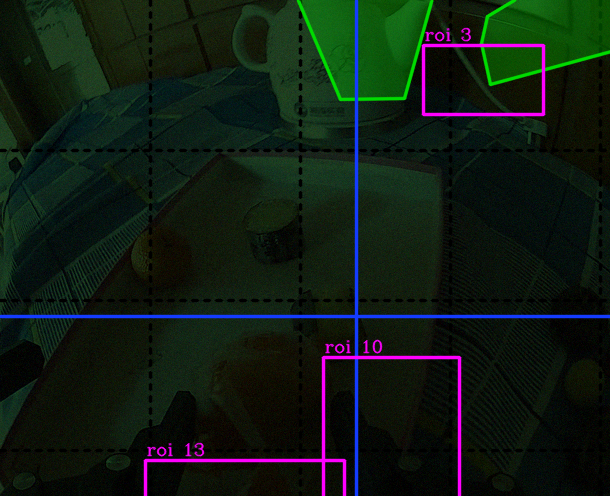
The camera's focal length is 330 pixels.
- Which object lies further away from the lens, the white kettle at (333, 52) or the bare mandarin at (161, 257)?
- The white kettle is the more distant one.
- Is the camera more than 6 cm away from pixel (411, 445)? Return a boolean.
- true
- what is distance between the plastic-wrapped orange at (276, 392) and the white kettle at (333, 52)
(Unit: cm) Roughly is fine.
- That's roughly 30 cm.
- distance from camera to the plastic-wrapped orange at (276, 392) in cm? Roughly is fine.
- 9 cm.
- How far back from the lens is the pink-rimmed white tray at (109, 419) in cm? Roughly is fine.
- Looks like 14 cm.
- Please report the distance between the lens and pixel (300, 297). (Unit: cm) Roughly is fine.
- 16 cm or so.
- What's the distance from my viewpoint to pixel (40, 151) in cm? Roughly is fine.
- 57 cm from the camera.
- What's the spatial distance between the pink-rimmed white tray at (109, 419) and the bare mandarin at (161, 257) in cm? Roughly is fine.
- ~10 cm
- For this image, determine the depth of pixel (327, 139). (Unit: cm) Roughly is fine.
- Looks like 34 cm.
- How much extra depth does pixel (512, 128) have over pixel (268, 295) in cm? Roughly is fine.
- Around 15 cm, I think.
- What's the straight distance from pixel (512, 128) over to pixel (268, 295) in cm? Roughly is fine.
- Close to 38 cm.
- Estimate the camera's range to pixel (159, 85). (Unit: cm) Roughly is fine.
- 71 cm or so.
